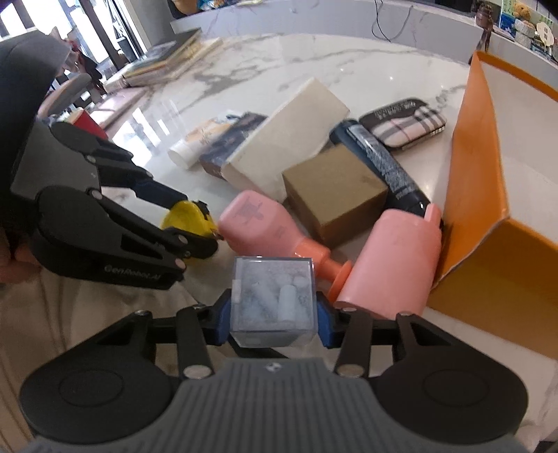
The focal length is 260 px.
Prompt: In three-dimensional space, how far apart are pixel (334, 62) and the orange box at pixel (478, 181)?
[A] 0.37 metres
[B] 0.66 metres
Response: [A]

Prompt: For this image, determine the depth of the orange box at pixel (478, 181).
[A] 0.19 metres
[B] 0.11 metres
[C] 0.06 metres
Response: [B]

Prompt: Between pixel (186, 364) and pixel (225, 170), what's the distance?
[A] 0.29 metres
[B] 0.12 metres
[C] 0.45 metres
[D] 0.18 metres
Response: [D]

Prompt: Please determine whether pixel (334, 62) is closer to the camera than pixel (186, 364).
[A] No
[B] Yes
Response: [A]

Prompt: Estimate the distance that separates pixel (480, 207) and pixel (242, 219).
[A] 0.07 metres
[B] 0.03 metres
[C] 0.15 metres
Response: [C]

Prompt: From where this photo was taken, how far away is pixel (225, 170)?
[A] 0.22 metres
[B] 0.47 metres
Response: [A]

